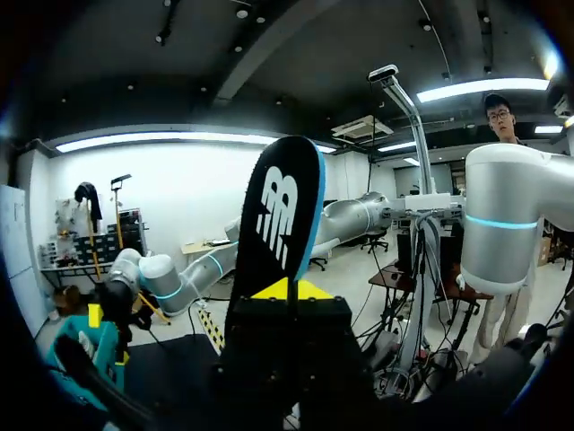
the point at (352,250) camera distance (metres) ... 4.2
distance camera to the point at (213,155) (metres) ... 3.1
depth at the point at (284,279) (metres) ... 0.1
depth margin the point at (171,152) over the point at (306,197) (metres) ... 2.5
